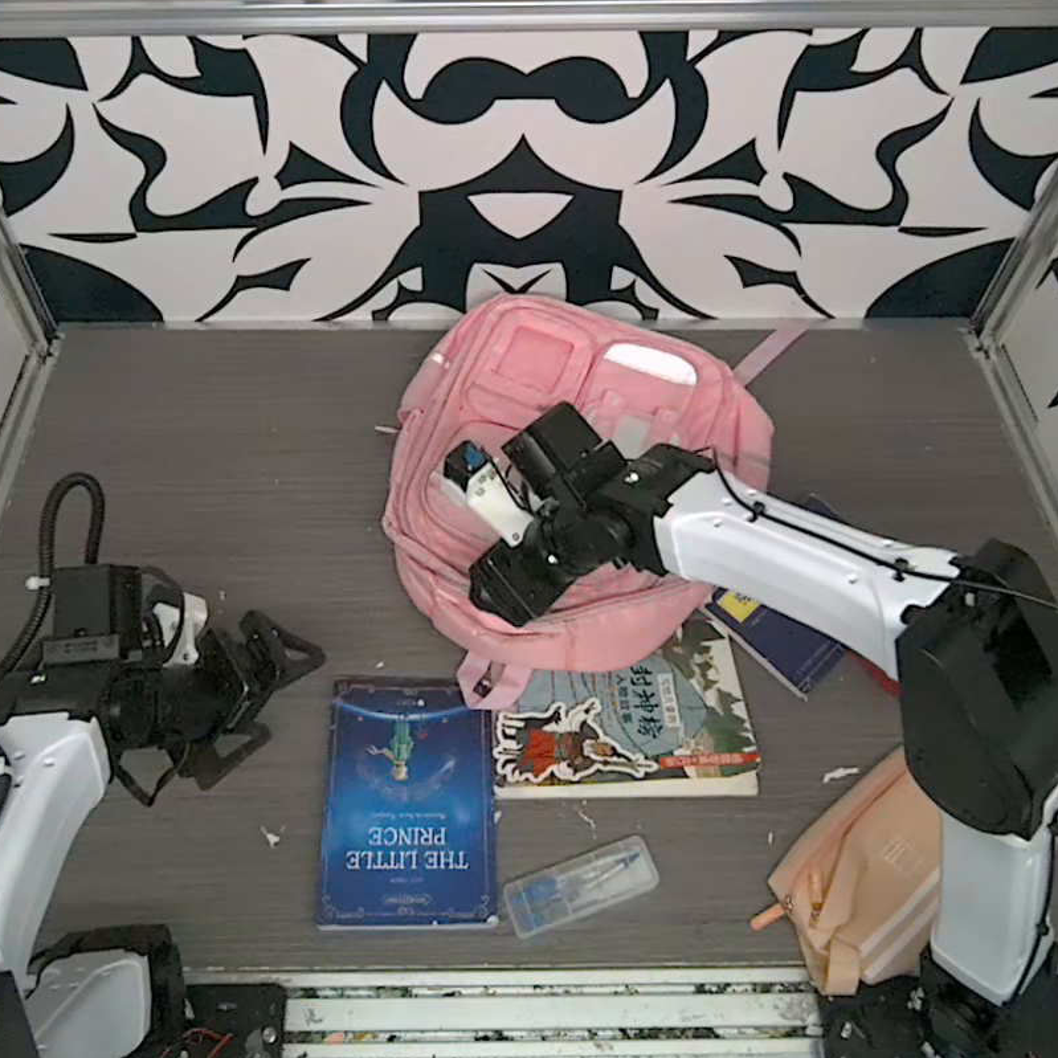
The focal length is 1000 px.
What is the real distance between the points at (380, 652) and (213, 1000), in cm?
31.6
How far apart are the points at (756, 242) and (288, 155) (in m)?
0.56
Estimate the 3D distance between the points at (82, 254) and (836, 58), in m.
0.88
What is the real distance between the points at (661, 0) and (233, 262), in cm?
57.1
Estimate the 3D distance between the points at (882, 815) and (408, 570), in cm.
46.5
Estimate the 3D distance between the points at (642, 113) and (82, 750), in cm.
82.7
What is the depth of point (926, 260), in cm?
122.7
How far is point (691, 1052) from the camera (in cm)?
74.5
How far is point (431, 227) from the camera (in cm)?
118.2
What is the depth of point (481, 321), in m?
1.17
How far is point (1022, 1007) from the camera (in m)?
0.64
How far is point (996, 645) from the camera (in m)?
0.56
